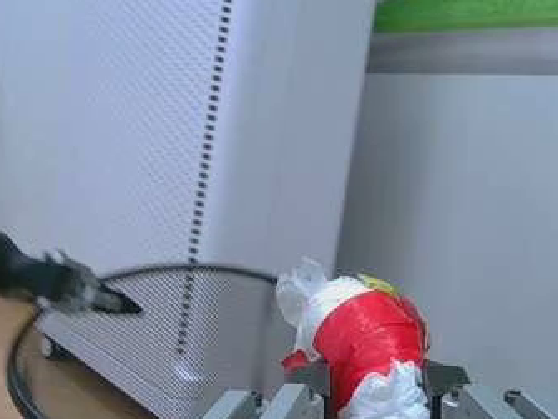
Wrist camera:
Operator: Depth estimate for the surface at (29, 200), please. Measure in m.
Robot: 1.529 m.
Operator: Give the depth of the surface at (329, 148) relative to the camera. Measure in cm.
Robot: 108.3 cm.
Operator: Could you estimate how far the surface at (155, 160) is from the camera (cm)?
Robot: 105.0 cm.
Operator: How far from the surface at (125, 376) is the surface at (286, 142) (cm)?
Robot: 46.6 cm.
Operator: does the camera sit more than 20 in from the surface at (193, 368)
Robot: Yes.
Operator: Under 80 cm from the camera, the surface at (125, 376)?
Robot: No.
